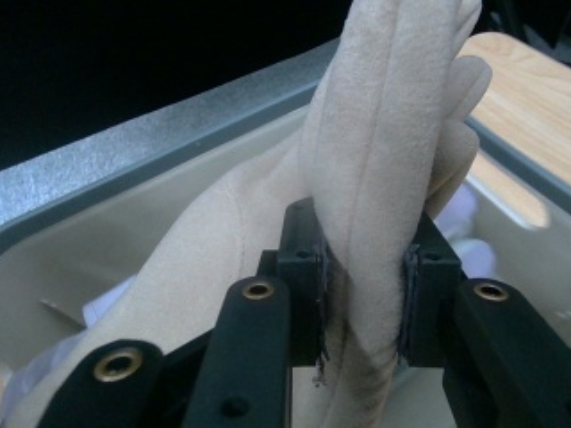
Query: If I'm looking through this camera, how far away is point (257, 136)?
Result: About 24 cm
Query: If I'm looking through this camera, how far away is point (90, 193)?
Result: About 21 cm
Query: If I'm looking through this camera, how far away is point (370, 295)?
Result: About 9 cm
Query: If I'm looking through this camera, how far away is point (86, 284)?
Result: About 24 cm
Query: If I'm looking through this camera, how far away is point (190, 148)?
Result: About 22 cm
